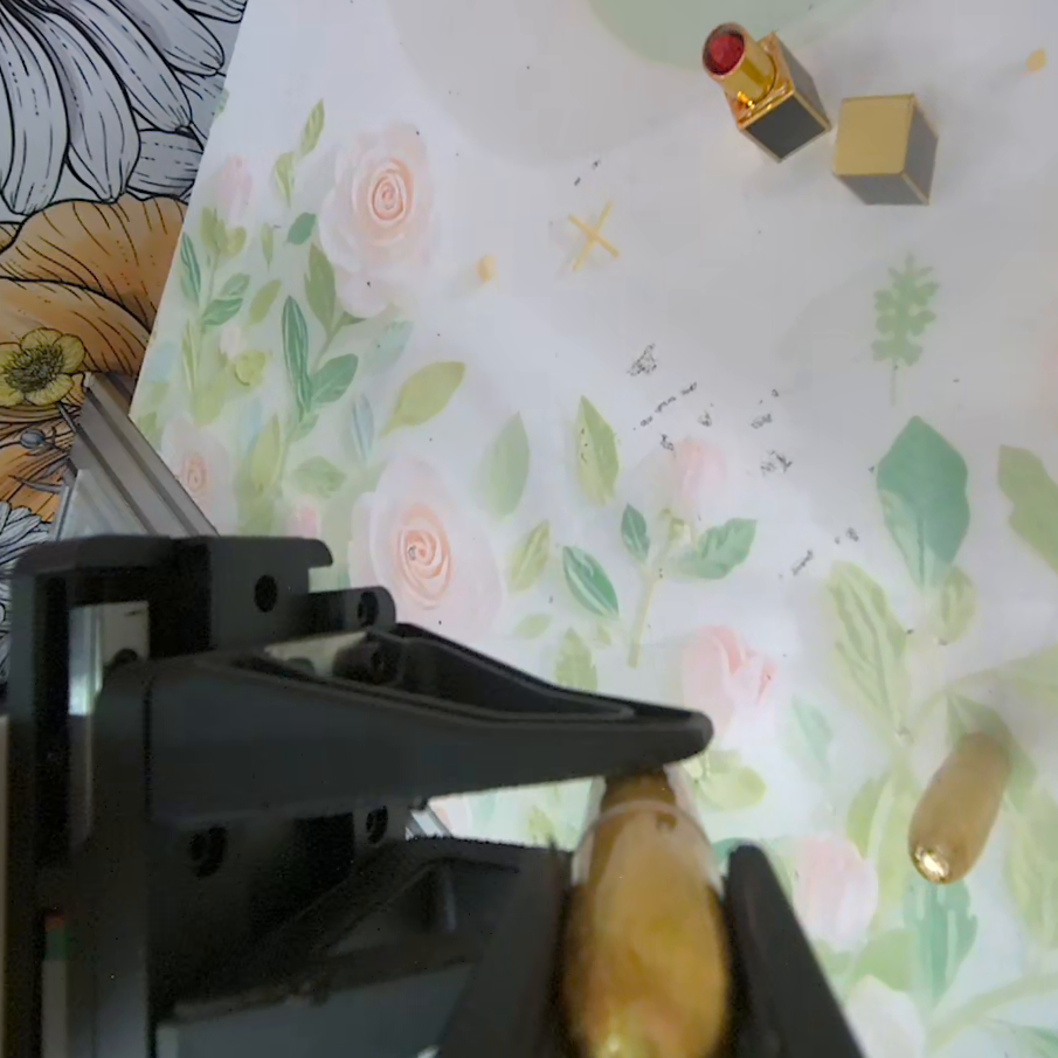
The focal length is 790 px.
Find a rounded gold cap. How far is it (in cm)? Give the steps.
Location: (648, 951)
Endpoints: (566, 936), (727, 936)
Span in the image = 727 - 566 = 161 px
True span ≈ 1.6 cm
Distance = focal length · true span / span in the image = 790 · 1.6 / 161 = 7.9 cm
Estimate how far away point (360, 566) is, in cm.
43.1
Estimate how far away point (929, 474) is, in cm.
27.2
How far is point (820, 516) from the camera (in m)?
0.293
